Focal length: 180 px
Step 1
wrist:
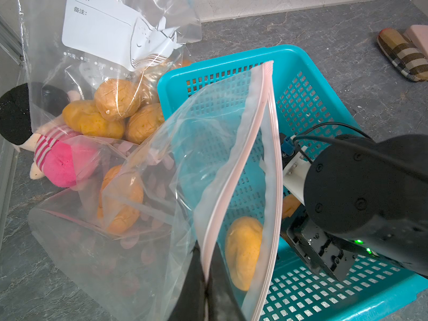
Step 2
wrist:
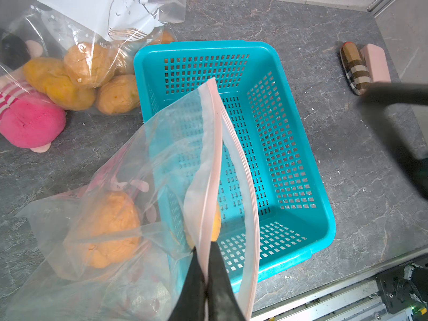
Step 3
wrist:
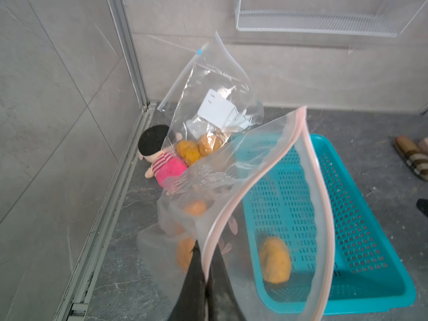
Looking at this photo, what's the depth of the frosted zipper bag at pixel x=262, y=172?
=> The frosted zipper bag at pixel x=262, y=172 appears at a camera distance of 6.9cm.
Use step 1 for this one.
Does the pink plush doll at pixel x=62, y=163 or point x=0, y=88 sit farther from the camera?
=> Between the pink plush doll at pixel x=62, y=163 and point x=0, y=88, the object deeper in the scene is point x=0, y=88.
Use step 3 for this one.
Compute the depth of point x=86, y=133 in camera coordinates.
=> From where the picture was taken, point x=86, y=133 is about 43.5cm away.
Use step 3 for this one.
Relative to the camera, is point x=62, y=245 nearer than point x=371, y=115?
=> Yes.
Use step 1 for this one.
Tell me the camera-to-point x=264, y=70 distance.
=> Point x=264, y=70 appears at a camera distance of 11.1cm.
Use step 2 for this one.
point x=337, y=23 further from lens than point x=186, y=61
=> Yes.
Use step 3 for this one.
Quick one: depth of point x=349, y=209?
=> The z-distance from the camera to point x=349, y=209 is 42.1cm.
